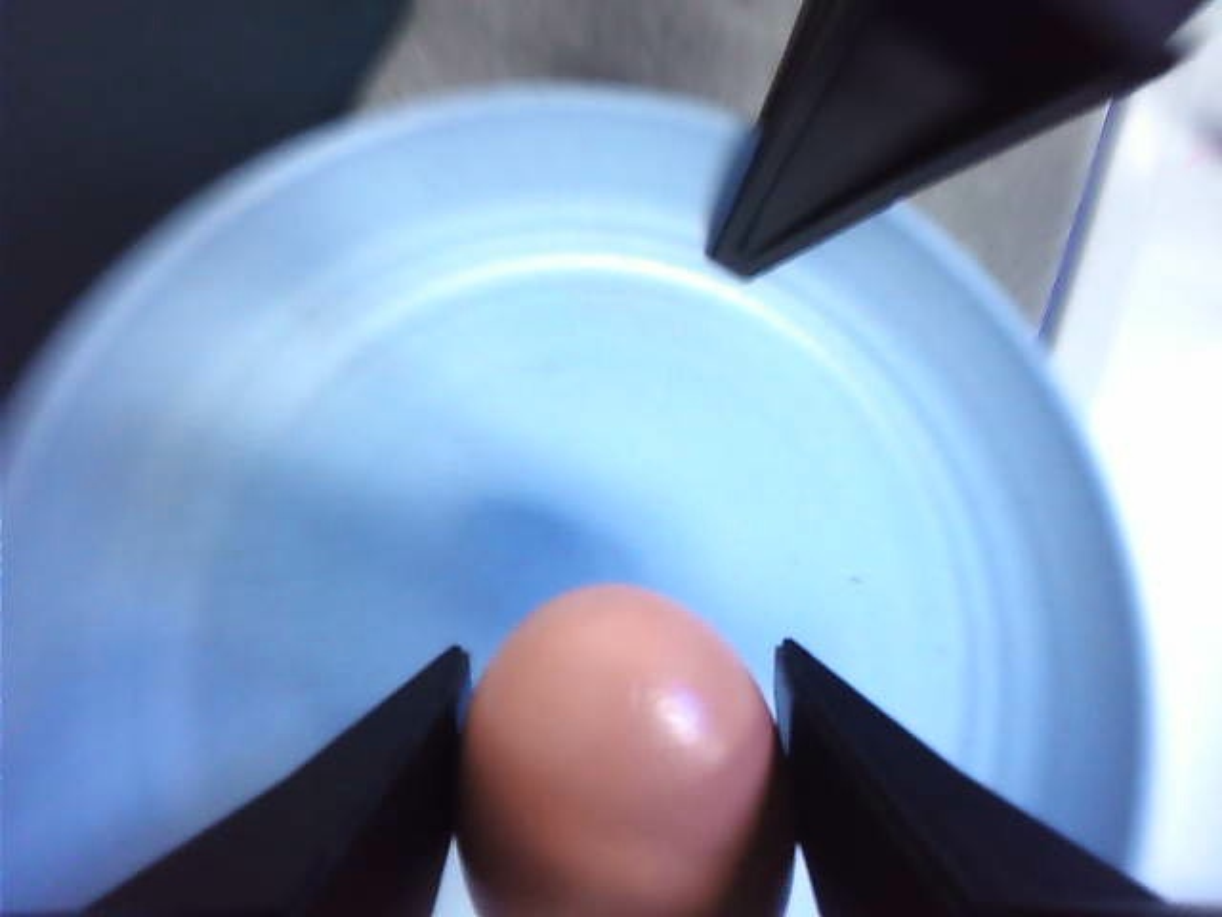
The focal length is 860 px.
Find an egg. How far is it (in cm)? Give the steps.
Location: (621, 782)
Endpoints: (463, 750), (778, 750)
Span in pixels = 778 − 463 = 315 px
True span ≈ 3.8 cm
Depth = focal length × true span ÷ span in pixels = 860 × 3.8 ÷ 315 = 10.4 cm
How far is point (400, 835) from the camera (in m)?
0.091
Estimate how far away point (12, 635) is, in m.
0.150
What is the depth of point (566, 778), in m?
0.095
